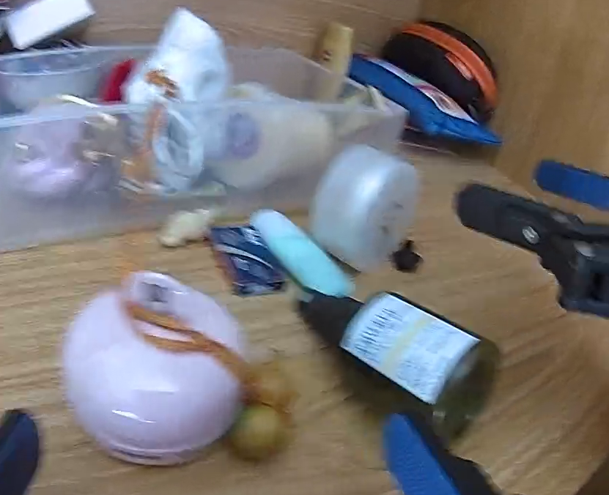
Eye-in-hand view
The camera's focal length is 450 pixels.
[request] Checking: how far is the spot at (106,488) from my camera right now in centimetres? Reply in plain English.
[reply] The distance from the camera to the spot at (106,488) is 11.7cm.
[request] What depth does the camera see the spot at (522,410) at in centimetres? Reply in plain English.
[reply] The depth of the spot at (522,410) is 19.3cm.
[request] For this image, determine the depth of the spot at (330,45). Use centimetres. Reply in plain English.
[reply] From where the picture was taken, the spot at (330,45) is about 49.6cm away.
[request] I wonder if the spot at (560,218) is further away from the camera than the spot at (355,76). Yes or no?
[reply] No.
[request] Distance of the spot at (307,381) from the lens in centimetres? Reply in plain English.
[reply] The distance between the lens and the spot at (307,381) is 17.9cm.
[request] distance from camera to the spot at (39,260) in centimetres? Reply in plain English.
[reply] The spot at (39,260) sits 19.7cm from the camera.
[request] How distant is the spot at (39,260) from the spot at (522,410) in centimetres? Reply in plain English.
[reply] The real-world distance between the spot at (522,410) and the spot at (39,260) is approximately 25.2cm.
